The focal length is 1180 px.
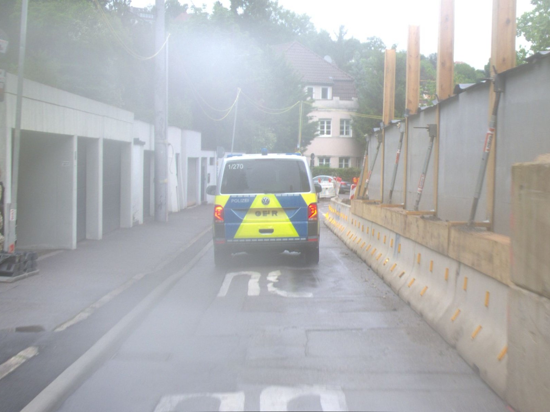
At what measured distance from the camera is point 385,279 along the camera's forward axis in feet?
54.1

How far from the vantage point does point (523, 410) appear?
7472 mm

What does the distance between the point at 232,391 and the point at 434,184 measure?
850 cm

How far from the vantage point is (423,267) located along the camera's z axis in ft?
48.5

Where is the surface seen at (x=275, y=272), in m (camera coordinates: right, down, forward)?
(0.00, 0.99, 17.59)

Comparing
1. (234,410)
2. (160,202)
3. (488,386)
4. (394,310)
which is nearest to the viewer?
(234,410)

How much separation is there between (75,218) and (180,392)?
1507cm

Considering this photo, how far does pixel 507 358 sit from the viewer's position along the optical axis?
845cm

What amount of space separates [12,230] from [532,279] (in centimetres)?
1110

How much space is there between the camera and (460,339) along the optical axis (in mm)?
10525

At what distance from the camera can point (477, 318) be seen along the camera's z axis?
1024 cm

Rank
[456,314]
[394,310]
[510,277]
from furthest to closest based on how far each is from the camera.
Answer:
[394,310] → [456,314] → [510,277]

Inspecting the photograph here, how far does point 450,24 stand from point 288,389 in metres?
8.84

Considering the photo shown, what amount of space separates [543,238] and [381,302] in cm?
652

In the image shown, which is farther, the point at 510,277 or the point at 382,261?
the point at 382,261

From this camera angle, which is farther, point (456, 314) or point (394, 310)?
point (394, 310)

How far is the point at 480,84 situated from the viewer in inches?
534

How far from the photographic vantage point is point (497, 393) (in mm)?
8075

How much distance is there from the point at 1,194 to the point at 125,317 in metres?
5.57

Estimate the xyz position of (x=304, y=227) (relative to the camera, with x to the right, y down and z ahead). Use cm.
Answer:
(48, 34, 1943)

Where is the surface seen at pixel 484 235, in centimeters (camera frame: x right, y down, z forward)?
(186, 26, 1041)

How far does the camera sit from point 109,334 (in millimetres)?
10356

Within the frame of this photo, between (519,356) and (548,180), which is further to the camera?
(519,356)
